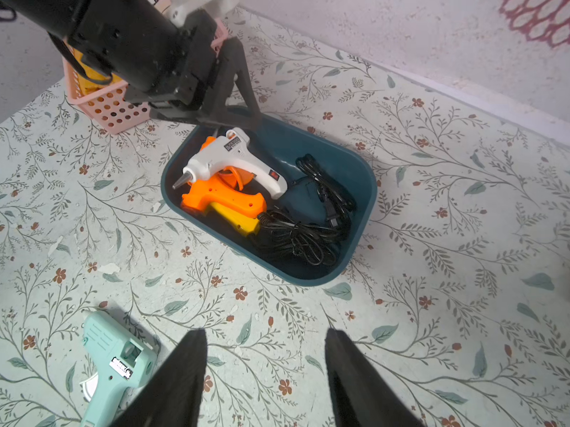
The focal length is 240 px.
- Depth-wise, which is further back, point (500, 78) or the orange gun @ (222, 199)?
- My answer is point (500, 78).
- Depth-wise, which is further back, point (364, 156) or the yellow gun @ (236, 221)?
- My answer is point (364, 156).
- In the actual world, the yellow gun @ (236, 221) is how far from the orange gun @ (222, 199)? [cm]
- Close to 3.3 centimetres.
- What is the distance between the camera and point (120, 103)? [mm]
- Point (120, 103) sits about 360 millimetres away.
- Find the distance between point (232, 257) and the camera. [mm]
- Depth: 319 millimetres.
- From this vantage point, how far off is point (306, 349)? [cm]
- I'd estimate 27.8 centimetres.
